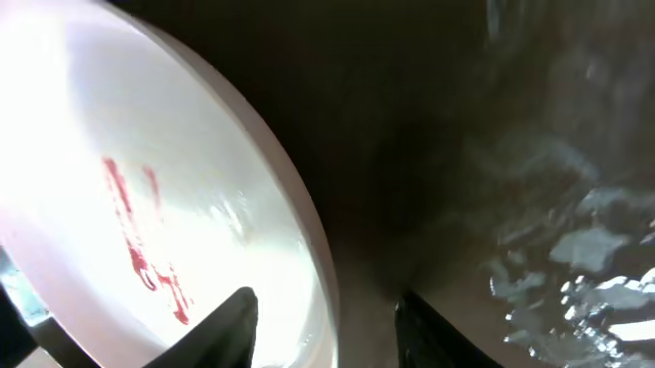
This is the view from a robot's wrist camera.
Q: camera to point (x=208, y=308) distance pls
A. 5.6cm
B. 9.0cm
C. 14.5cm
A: C.
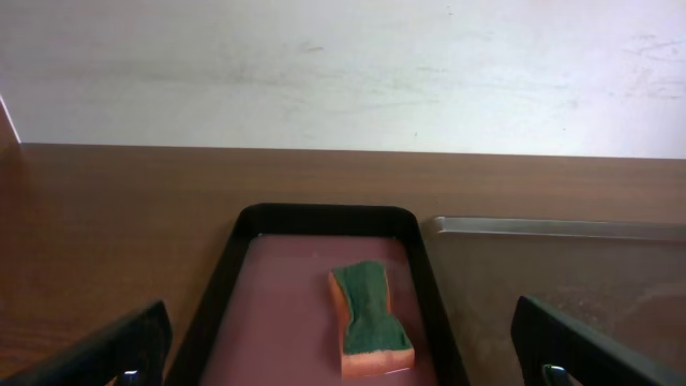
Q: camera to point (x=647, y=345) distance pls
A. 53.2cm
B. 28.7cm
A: B.
